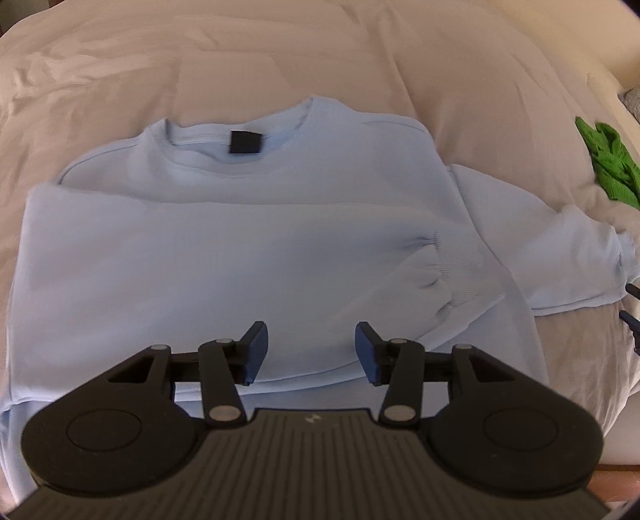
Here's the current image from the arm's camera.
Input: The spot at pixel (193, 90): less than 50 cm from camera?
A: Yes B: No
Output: A: Yes
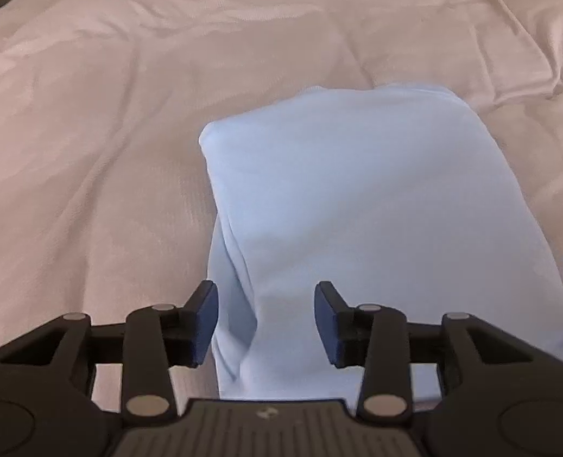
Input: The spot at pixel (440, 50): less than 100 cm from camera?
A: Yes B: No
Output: A: Yes
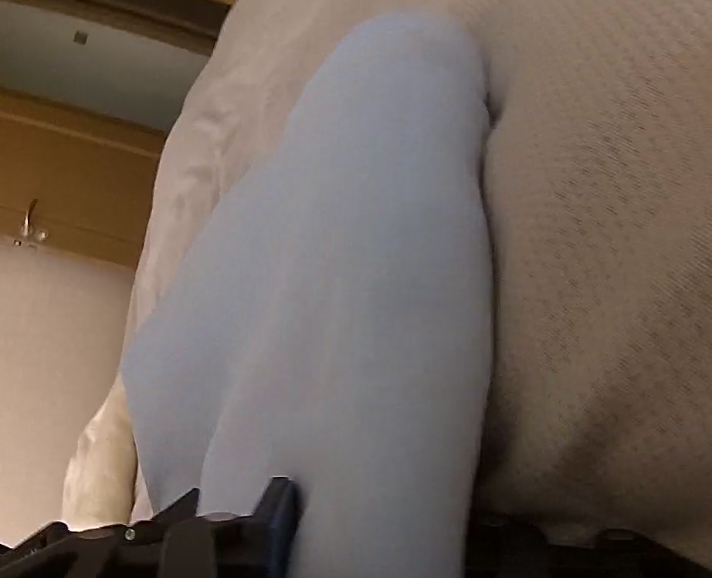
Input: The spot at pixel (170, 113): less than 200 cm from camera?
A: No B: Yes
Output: A: No
